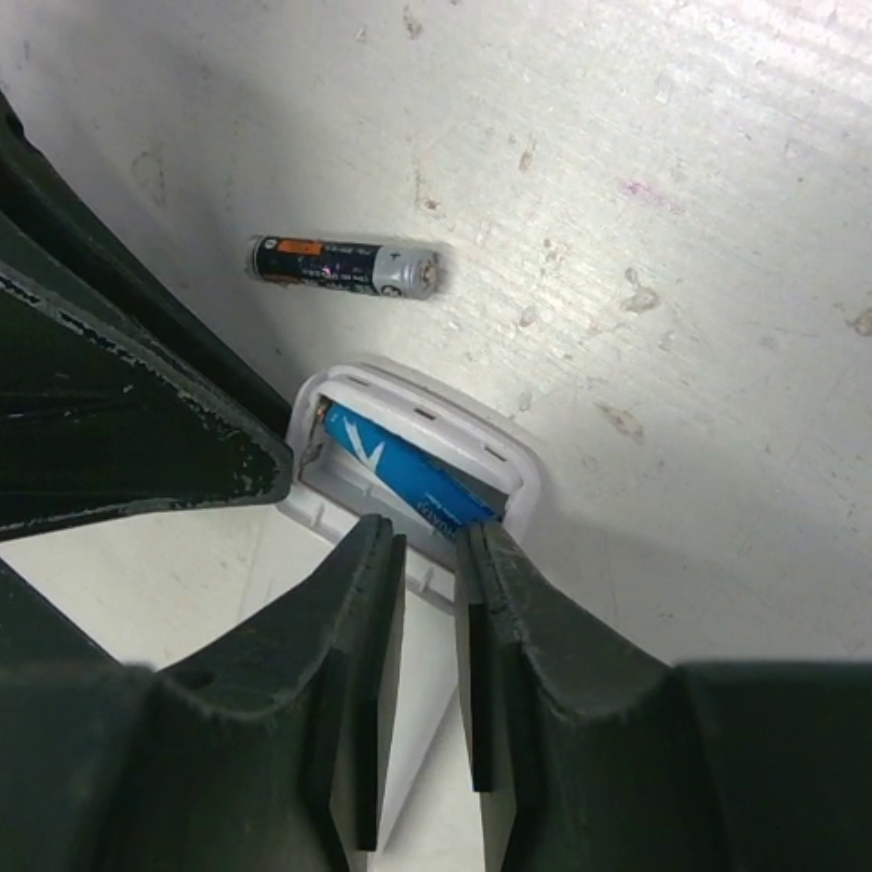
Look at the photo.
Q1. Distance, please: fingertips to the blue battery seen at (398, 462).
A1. About 1.7 centimetres.

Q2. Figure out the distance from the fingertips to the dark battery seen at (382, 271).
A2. About 5.1 centimetres.

